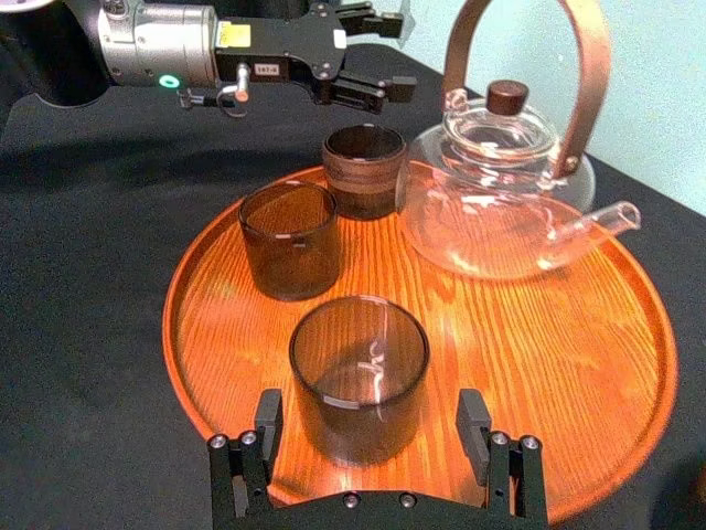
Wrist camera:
### How long is the darker cup at (288, 218), measured along its longest visible side, in cm?
8.6

### Determine whether the darker cup at (288, 218) is narrower than 15 cm. Return a boolean.
True

### Compute the norm of the vector from the round wooden tray at (567, 350) to the darker cup at (288, 218). (Unit: cm)
21.5

### Which of the darker cup at (288, 218) and the round wooden tray at (567, 350) is at the greater distance from the camera?
darker cup

